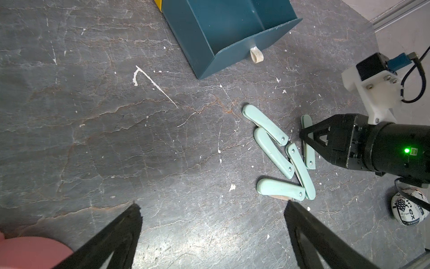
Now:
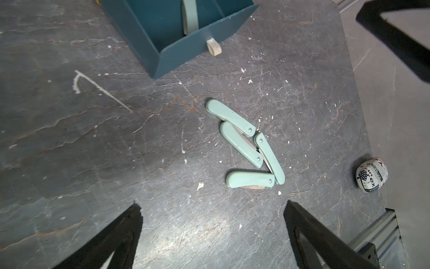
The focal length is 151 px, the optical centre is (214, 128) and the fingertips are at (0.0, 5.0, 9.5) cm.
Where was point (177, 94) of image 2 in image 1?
[217, 96]
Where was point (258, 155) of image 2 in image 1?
[289, 165]
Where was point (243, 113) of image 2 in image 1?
[276, 121]
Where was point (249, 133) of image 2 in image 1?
[282, 141]
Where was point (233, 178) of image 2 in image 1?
[264, 185]
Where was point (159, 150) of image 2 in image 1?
[198, 146]
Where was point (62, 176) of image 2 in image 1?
[116, 158]
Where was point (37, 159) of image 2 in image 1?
[99, 139]
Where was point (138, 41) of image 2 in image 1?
[193, 44]
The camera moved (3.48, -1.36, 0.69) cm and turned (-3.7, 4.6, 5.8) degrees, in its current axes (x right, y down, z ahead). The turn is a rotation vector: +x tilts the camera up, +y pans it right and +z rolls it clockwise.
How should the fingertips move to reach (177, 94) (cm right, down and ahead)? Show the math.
Match in image 1: (217, 96)
Lens distortion: small
Corrected for the turn = (217, 96) rotated by (3.7, -4.6, -5.8) degrees = (201, 86)
Parallax in x = 201 - 177 = 24 px
Pixels from centre = 201 - 214 = -13 px
Depth = (focal length × move right - pixels from centre × move ahead) / parallax = (151 × 3.48 - (-13) × 0.69) / 24 = (525.48 - (-8.97)) / 24 = 534.45 / 24 = 22.3 cm
Right of the camera ≈ -5.5 cm
Down from the camera ≈ -4.7 cm
From the fingertips = (right, down, depth) - fingertips = (-5.5, -4.7, 22.3) - (0.0, 5.0, 9.5) = (-5.5, -9.7, 12.8) cm
If I closed now, would that point be between the fingertips? no
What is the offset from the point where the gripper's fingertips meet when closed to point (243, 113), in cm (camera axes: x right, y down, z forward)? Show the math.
Match in image 1: (276, 121)
Lens distortion: small
Corrected for the turn = (276, 121) rotated by (3.7, -4.6, -5.8) degrees = (261, 106)
Parallax in x = 261 - 243 = 18 px
Pixels from centre = 261 - 214 = 47 px
Depth = (focal length × move right - pixels from centre × move ahead) / parallax = (151 × 3.48 - 47 × 0.69) / 18 = (525.48 - 32.43) / 18 = 493.05 / 18 = 27.4 cm
Right of the camera = (x - centre x) × depth / focal length = (243 - 214) × 27.4 / 151 = 5.3 cm
Down from the camera = (y - centre y) × depth / focal length = (113 - 128) × 27.4 / 151 = -2.7 cm
From the fingertips = (right, down, depth) - fingertips = (5.3, -2.7, 27.4) - (0.0, 5.0, 9.5) = (5.3, -7.7, 17.9) cm
If I closed now, would that point be between the fingertips? no
